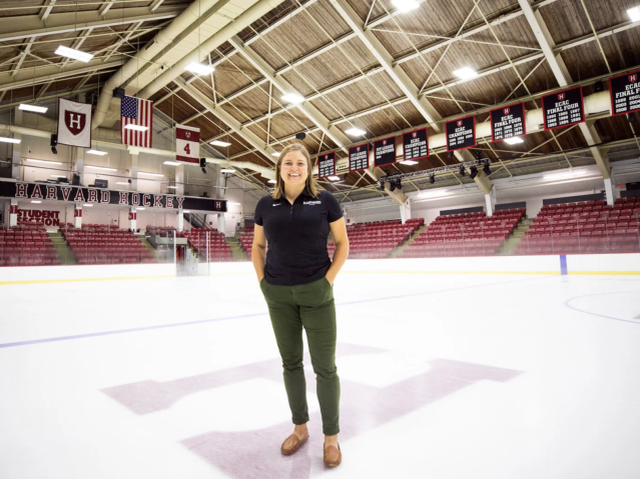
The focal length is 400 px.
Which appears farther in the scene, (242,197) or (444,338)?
(242,197)

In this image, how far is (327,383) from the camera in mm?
1930

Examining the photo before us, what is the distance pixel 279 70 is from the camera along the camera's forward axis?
64.4 ft

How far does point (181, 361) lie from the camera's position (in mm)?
3601

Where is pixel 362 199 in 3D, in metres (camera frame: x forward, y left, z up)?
(32.71, -3.40, 3.28)

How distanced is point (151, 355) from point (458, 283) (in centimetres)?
1030

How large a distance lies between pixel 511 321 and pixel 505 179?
2263 centimetres

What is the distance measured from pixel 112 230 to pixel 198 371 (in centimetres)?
2298

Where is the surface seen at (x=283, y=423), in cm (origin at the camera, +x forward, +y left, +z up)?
(225, 21, -105)

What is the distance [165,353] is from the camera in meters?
3.90

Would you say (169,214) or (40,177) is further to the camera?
(169,214)

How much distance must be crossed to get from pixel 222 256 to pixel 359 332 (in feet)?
58.7

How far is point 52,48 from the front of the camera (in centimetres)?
1607

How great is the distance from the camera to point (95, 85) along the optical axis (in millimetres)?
24388

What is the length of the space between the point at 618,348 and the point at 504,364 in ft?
4.23

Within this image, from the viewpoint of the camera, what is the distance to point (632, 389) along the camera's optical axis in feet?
8.79

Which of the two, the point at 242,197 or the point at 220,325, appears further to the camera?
the point at 242,197

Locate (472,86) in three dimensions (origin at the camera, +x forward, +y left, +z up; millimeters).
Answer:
(18136, -6806, 6877)

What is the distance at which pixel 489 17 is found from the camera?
47.8ft

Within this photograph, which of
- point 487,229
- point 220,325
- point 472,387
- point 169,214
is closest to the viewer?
point 472,387

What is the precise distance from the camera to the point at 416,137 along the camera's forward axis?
19387 millimetres

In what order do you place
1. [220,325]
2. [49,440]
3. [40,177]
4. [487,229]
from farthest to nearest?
[40,177]
[487,229]
[220,325]
[49,440]

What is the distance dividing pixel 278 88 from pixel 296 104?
1562mm
